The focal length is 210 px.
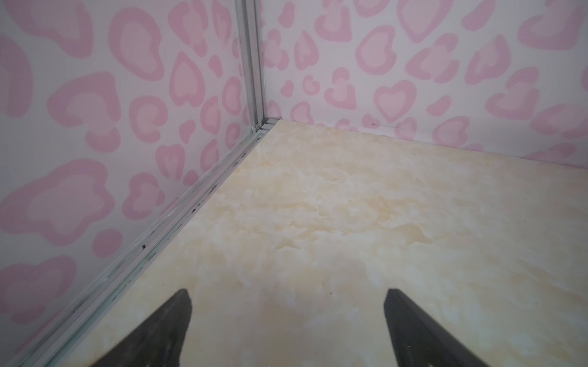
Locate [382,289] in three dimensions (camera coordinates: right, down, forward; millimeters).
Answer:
(94, 96, 198)

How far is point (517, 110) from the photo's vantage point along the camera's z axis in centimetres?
34.0

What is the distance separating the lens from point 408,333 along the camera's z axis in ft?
0.252

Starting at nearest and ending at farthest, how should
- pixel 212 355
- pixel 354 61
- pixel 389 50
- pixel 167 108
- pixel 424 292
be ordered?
pixel 212 355
pixel 424 292
pixel 167 108
pixel 389 50
pixel 354 61

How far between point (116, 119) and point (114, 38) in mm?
82

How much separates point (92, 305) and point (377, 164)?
0.411m

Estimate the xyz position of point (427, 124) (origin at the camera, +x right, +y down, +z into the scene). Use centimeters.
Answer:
(27.4, -10.8, 39.7)

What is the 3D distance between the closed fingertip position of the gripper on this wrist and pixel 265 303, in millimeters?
113

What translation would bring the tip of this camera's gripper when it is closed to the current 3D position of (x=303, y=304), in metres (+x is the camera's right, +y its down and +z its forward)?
(0.016, 0.054, 0.097)

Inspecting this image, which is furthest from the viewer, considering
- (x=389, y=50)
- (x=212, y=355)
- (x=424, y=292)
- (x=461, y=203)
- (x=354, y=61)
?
(x=354, y=61)

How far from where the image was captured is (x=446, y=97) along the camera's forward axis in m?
0.365

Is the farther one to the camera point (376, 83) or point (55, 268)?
point (376, 83)

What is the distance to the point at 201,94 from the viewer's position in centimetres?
35.2

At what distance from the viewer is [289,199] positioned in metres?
0.289

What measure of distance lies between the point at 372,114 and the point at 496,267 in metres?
0.306

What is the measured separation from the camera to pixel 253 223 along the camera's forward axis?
26.1 cm

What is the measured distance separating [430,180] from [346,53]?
0.846ft

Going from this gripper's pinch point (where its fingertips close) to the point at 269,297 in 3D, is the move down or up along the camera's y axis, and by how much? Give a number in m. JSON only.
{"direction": "down", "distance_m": 0.051}

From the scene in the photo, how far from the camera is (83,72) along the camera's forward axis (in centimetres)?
21.0

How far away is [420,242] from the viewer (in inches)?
9.21

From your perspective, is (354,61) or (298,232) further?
(354,61)

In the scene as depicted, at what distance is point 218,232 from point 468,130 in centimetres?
46.2

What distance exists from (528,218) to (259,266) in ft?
1.094

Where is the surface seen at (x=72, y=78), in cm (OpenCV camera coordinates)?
(-21.2, -9.8, 20.4)

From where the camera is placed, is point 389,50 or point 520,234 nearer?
point 520,234

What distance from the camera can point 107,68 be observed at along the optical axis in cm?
22.9

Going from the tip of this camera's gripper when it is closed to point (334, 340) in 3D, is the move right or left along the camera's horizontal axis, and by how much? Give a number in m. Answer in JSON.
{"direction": "right", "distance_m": 0.041}
